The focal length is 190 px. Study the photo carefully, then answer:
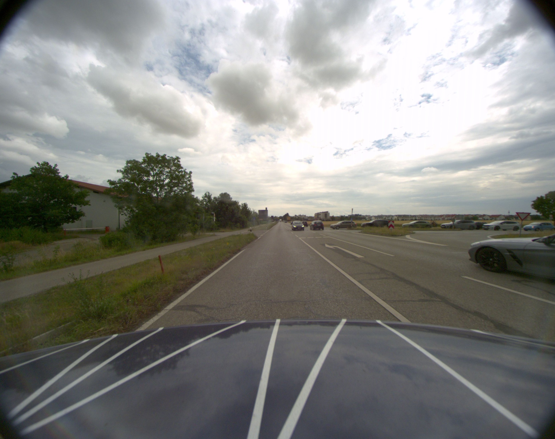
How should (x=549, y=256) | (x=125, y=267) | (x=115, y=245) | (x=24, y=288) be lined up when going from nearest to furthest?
(x=549, y=256) < (x=24, y=288) < (x=125, y=267) < (x=115, y=245)

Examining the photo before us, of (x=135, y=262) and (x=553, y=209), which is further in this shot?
(x=553, y=209)

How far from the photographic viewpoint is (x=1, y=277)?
706 cm

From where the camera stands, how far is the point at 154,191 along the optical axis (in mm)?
18758

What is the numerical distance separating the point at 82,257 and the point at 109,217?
30.4 m

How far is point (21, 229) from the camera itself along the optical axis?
20.5 m

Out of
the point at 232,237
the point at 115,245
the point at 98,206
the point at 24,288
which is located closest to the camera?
the point at 24,288

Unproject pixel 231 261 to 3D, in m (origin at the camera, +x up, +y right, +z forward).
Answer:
(-1.75, -2.03, 8.49)

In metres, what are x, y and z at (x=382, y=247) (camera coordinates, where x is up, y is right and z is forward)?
(-1.51, 6.02, 11.30)

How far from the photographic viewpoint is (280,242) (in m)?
15.3

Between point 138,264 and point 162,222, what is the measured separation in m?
9.00

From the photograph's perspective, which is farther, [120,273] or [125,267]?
[125,267]

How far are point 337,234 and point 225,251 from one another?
575 inches

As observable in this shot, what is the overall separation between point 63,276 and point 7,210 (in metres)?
23.4

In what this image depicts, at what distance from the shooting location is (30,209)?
21056mm

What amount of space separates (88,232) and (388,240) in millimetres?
42574

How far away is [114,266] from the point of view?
27.2 ft

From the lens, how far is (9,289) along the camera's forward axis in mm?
5734

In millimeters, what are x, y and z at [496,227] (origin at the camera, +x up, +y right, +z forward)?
(-945, 35197, 31552)

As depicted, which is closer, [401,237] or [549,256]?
[549,256]

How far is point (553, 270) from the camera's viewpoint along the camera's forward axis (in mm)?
4064

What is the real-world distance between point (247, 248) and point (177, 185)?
11.3 meters

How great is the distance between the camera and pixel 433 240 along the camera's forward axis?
14562mm
